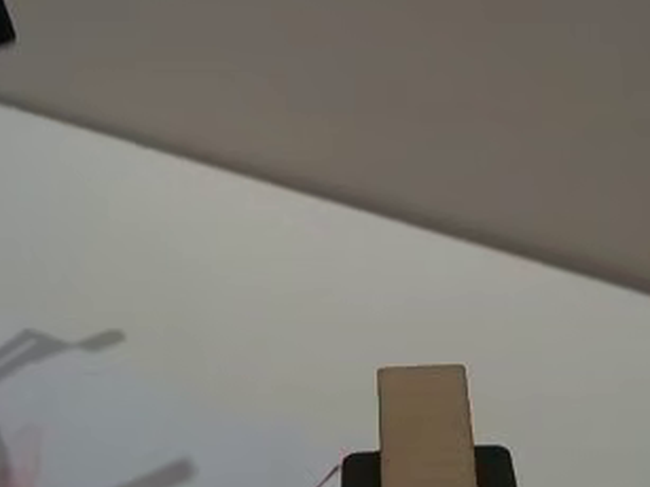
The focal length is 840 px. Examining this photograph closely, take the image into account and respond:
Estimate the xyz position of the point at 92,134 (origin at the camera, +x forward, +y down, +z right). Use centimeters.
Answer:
(50.6, -6.4, -13.6)

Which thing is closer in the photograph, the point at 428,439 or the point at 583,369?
the point at 428,439

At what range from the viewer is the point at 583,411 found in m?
0.315

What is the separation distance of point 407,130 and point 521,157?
0.058m

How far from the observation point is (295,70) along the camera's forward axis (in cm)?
41.7

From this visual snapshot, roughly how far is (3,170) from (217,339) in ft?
0.646

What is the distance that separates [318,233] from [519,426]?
0.483ft

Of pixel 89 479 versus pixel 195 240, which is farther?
pixel 195 240

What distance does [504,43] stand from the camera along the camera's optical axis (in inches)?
13.47

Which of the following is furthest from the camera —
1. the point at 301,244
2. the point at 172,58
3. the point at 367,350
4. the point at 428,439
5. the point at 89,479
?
the point at 172,58

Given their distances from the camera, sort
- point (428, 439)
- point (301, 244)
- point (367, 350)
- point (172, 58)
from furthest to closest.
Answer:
point (172, 58)
point (301, 244)
point (367, 350)
point (428, 439)

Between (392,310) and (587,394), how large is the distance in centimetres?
9.3

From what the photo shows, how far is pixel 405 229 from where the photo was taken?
0.411 m

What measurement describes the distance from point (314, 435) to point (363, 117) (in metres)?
0.162

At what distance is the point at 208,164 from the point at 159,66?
2.37 inches

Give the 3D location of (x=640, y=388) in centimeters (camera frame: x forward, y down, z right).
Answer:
(32.0, 5.8, 12.5)

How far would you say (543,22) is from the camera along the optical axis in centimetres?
32.6

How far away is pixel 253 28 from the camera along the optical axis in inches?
16.42

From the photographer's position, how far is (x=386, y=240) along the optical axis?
0.406m

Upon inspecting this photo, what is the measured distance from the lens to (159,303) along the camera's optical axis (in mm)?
388

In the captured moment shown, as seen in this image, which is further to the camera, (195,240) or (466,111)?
(195,240)

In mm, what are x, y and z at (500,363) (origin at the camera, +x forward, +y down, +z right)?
(339, 49, 73)

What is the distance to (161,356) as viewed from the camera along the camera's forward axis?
36.3 centimetres
